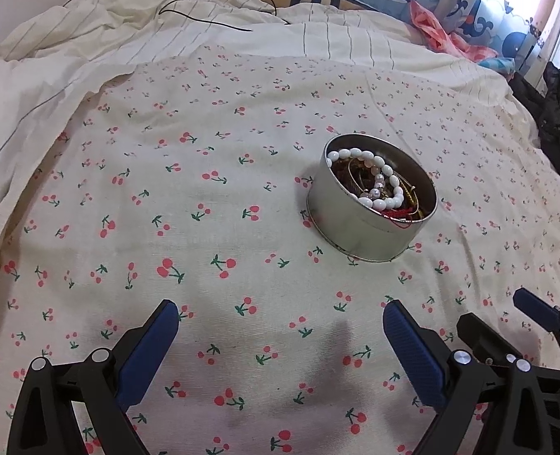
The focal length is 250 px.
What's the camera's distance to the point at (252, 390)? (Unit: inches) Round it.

Looks like 5 in.

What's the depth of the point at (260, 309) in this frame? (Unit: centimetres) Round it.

14 cm, roughly.

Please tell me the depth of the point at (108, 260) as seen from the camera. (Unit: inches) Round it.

Approximately 6 in.

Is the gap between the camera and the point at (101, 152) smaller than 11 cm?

No

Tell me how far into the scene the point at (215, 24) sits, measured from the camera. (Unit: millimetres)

Close to 448 mm.

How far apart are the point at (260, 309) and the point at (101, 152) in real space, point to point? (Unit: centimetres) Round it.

Around 21 cm, point to point.

